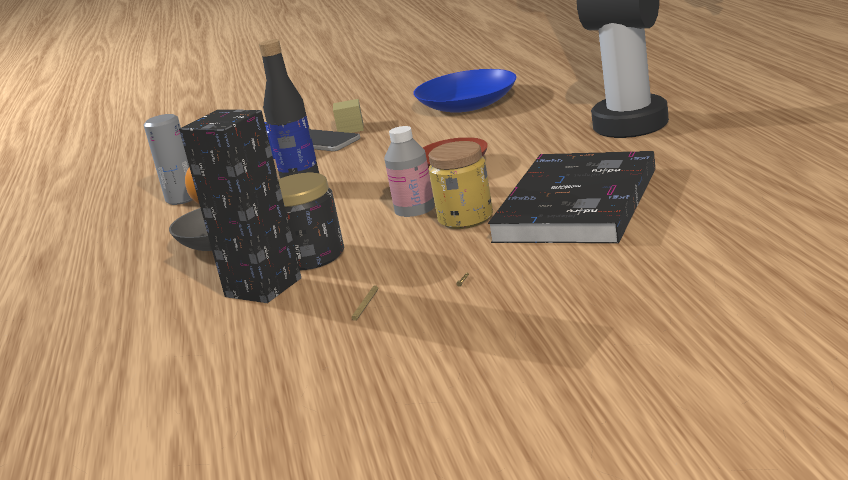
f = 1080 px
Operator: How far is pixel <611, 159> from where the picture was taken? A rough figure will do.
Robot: The camera is 147 cm from pixel <611, 159>.
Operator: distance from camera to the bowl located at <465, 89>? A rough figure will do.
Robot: I'd say 196 cm.
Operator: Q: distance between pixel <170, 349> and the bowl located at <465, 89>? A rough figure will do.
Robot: It's about 91 cm.
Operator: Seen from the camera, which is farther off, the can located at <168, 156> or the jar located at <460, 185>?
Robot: The can.
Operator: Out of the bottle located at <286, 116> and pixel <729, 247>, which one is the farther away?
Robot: The bottle located at <286, 116> is the more distant one.
